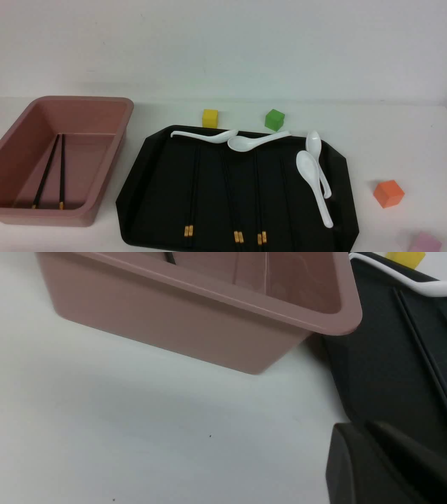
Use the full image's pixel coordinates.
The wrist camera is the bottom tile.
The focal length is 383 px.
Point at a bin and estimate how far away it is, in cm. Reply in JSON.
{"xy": [172, 312], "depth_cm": 24.1}
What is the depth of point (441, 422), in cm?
31.7
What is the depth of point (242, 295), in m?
0.208
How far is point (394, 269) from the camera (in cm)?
48.2
